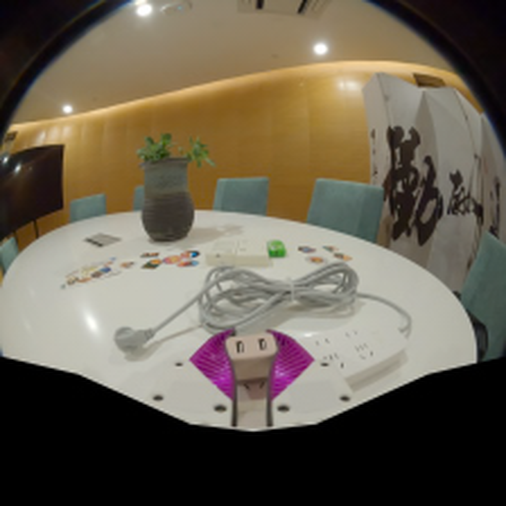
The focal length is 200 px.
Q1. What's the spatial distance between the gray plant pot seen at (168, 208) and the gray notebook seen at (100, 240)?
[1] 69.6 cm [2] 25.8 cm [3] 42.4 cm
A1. [3]

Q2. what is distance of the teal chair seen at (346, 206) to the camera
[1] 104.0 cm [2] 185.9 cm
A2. [1]

